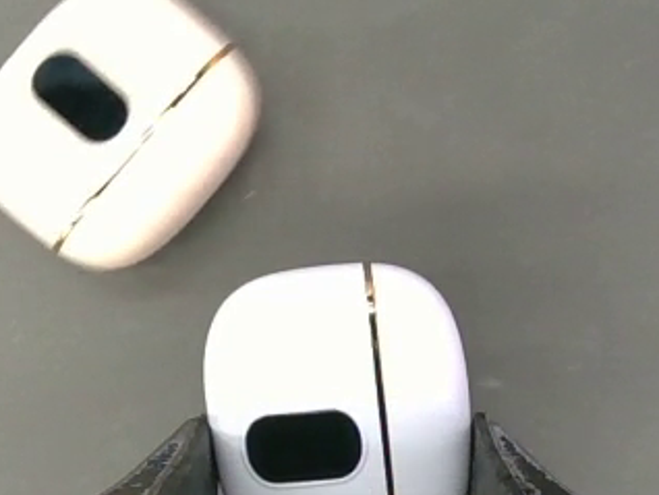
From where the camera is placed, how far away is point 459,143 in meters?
0.187

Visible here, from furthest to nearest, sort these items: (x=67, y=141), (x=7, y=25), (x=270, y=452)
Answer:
(x=7, y=25), (x=67, y=141), (x=270, y=452)

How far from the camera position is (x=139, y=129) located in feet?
0.517

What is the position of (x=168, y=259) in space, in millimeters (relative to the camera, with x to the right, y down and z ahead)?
(-35, 3, 182)

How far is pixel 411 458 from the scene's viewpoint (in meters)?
0.130

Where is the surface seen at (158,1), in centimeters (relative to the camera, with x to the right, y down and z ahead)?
(-3.3, -4.7, 16.3)

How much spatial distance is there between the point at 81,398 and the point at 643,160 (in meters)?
0.141

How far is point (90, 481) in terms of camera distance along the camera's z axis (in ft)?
0.595

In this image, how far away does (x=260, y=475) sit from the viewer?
0.130m

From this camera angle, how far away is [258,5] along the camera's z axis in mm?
182

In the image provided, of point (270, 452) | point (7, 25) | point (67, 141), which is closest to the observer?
point (270, 452)

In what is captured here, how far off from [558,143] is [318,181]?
5.7cm

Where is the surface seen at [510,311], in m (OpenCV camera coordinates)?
(0.043, 0.015, 0.189)

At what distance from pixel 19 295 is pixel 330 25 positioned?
90 mm

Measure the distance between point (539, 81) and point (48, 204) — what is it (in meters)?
0.110

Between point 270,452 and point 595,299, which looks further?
point 595,299

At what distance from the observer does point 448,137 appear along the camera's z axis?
18.7cm

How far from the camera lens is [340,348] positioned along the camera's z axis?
129 mm

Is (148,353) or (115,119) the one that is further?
(148,353)

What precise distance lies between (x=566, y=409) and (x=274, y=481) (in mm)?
90

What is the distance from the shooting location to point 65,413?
0.181 metres

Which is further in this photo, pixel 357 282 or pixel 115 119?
pixel 115 119

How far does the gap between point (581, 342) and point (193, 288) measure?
92 mm
